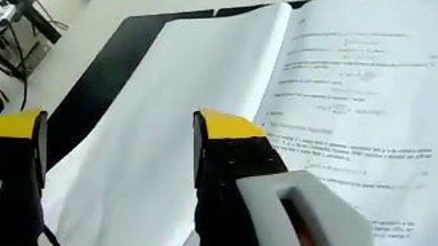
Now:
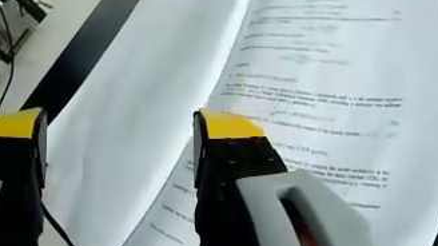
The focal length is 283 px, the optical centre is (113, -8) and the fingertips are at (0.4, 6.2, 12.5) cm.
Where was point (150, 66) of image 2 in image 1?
[175, 104]
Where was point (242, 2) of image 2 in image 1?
[275, 41]
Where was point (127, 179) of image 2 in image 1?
[149, 226]
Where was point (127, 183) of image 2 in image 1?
[149, 230]
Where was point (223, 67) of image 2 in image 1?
[255, 114]
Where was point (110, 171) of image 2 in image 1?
[132, 216]
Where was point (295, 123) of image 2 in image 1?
[329, 177]
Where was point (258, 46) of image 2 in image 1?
[293, 93]
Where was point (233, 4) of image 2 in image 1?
[265, 43]
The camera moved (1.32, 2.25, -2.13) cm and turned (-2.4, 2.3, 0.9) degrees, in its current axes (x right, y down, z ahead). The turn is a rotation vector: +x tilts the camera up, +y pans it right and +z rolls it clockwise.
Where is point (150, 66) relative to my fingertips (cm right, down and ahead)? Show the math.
Match in image 1: (175, 104)
Lens distortion: too large to triangulate
Estimated depth ≈ 28.0 cm
Right of the camera ≈ 3.7 cm
Down from the camera ≈ 7.5 cm
Offset = (right, down, depth) - fingertips = (3.7, 7.5, 28.0) - (0.4, 6.2, 12.5) = (3.3, 1.3, 15.5) cm
Between the fingers? no
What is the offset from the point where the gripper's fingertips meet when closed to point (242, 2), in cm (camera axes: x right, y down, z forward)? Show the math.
Match in image 1: (275, 41)
Lens distortion: too large to triangulate
Estimated depth ≈ 24.7 cm
Right of the camera ≈ 12.1 cm
Down from the camera ≈ 0.9 cm
Offset = (right, down, depth) - fingertips = (12.1, 0.9, 24.7) - (0.4, 6.2, 12.5) = (11.7, -5.3, 12.2) cm
Between the fingers? no
